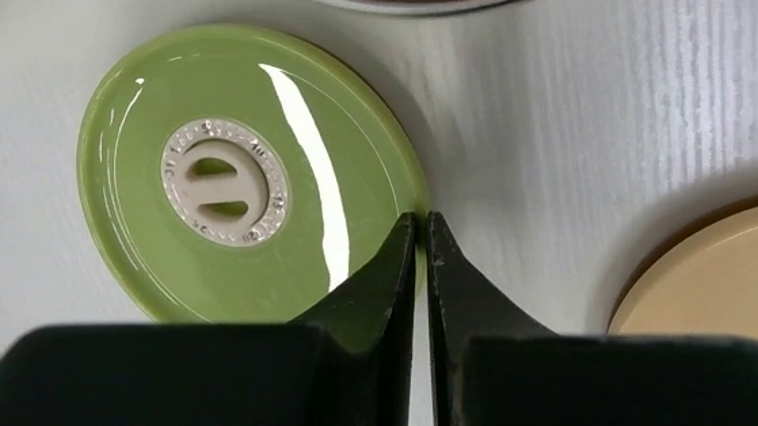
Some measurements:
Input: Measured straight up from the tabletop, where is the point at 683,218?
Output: 0 centimetres
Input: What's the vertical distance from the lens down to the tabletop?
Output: 14 centimetres
